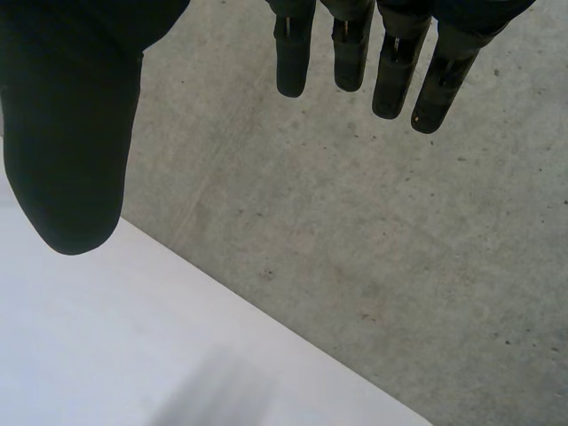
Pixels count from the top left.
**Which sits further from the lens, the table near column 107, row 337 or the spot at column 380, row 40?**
The spot at column 380, row 40

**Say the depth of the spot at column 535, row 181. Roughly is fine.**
23 in

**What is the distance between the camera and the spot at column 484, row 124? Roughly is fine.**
23 in

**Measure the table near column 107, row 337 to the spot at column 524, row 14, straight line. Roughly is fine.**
31 in

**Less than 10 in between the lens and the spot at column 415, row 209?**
No

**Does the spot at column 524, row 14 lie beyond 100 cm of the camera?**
No

